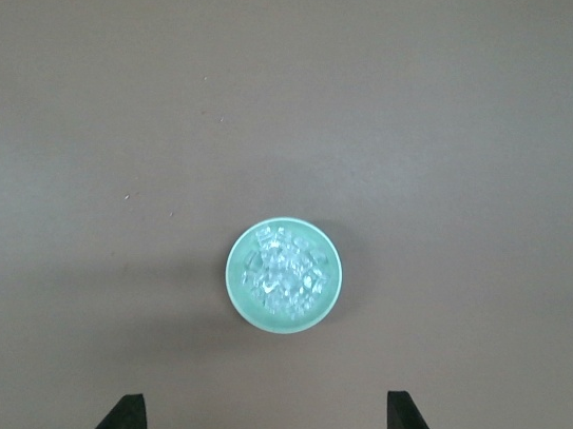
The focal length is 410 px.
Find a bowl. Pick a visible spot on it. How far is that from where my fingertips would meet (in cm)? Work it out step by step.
Where the fingertips would meet: pixel (266, 399), depth ≈ 16.4 cm
Bowl: pixel (237, 281), depth ≈ 48.6 cm
Ahead = object depth - fingertip depth = 48.6 - 16.4 = 32.2 cm
Right of the fingertips ≈ -5.5 cm
Down from the fingertips ≈ -2.4 cm
Straight-line distance = √(ahead² + right² + down²) = √(32.2² + (-5.5)² + (-2.4)²) = 32.8 cm
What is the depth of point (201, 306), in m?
0.528
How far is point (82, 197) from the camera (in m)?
0.515
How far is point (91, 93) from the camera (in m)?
0.502
